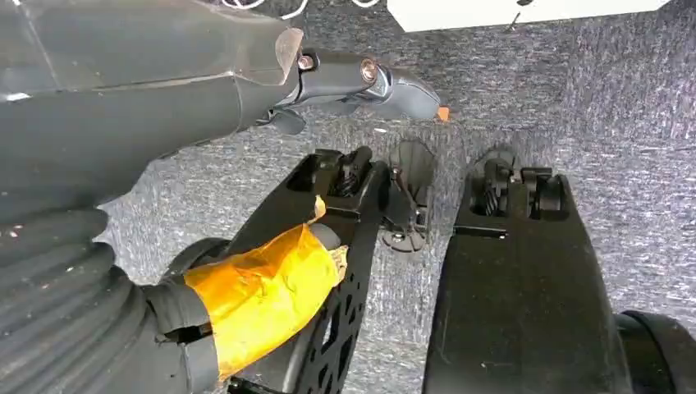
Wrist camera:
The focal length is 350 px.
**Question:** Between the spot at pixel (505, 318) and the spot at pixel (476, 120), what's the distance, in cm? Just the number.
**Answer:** 56.1

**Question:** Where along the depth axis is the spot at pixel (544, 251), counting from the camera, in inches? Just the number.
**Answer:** 9.3

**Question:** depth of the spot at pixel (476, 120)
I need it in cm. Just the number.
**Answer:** 69.4

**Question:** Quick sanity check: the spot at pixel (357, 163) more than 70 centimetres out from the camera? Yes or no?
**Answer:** no

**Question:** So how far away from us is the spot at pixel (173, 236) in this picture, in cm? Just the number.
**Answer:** 107.1

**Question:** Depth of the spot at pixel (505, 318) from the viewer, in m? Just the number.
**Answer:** 0.203

